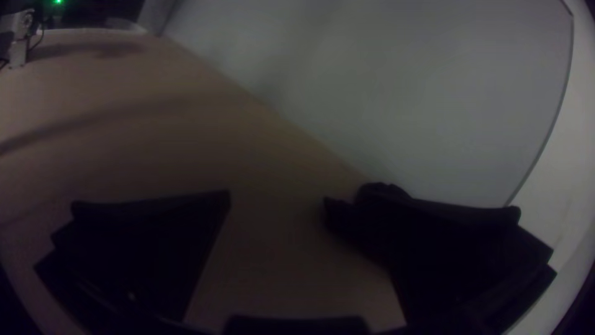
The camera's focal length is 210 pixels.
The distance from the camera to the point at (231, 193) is 10.3 inches.
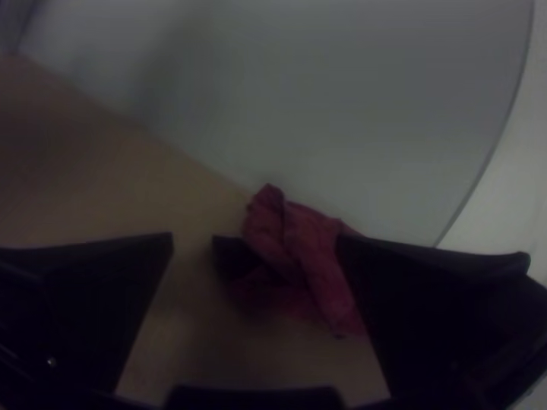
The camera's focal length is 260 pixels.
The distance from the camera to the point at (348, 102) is 23.2 inches.
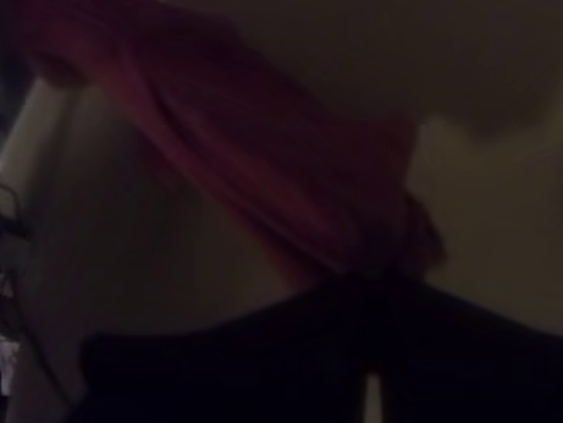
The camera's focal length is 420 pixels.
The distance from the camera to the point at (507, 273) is 10.4 inches.
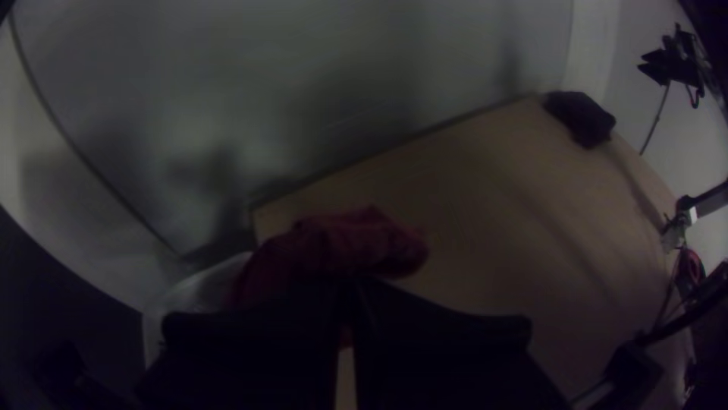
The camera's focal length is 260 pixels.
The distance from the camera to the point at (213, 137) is 22.4 inches.
